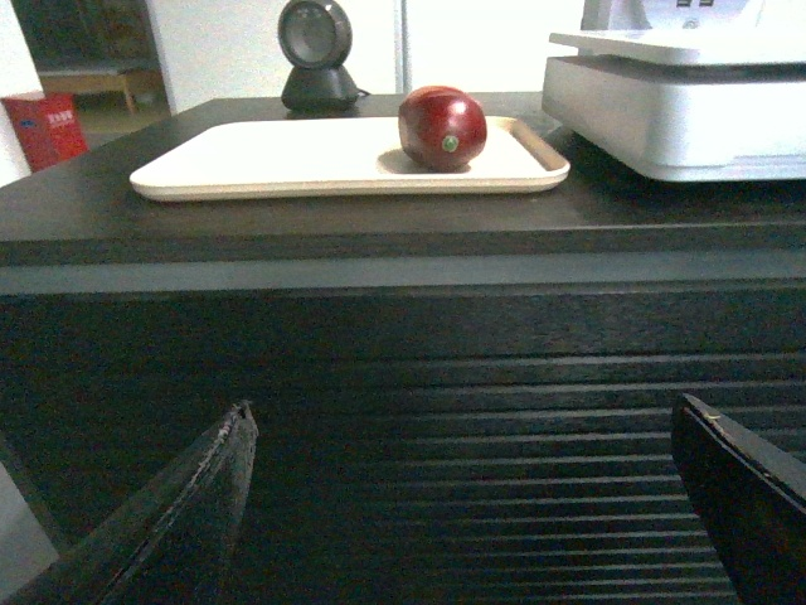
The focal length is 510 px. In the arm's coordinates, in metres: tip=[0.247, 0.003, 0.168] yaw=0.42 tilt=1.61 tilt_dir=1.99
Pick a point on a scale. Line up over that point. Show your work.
Scale: pixel (680, 106)
Where the gripper would land: (452, 566)
Gap right in the picture ~ 0.142 m
Gap up in the picture ~ 0.224 m
Picture right, in the arm's axes = (cos(yaw), sin(yaw)) = (cos(0.42), sin(0.42)) = (0.913, 0.408)
Picture up, in the arm's axes = (-sin(yaw), cos(yaw)) = (-0.408, 0.913)
Move = gap right * picture right + gap up * picture up = 0.142 * (0.913, 0.408) + 0.224 * (-0.408, 0.913) = (0.038, 0.262) m
Goal = tip + move = (0.247, 0.003) + (0.038, 0.262) = (0.285, 0.265) m
Length of the move = sqrt(0.038**2 + 0.262**2) = 0.265 m
Lined up before moving (within 0.02 m)? 0.265 >= 0.02, so no
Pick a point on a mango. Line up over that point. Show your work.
Mango: pixel (441, 126)
Where the gripper would land: (452, 566)
Gap right in the picture ~ 0.012 m (as if seen from straight overhead; perspective puts the point's pixel left of the landing spot)
Gap up in the picture ~ 0.288 m
Picture right, in the arm's axes = (cos(yaw), sin(yaw)) = (cos(0.42), sin(0.42)) = (0.913, 0.408)
Picture up, in the arm's axes = (-sin(yaw), cos(yaw)) = (-0.408, 0.913)
Move = gap right * picture right + gap up * picture up = 0.012 * (0.913, 0.408) + 0.288 * (-0.408, 0.913) = (-0.107, 0.268) m
Goal = tip + move = (0.247, 0.003) + (-0.107, 0.268) = (0.140, 0.271) m
Length of the move = sqrt((-0.107)**2 + 0.268**2) = 0.289 m
Lined up before moving (within 0.02 m)? 0.289 >= 0.02, so no
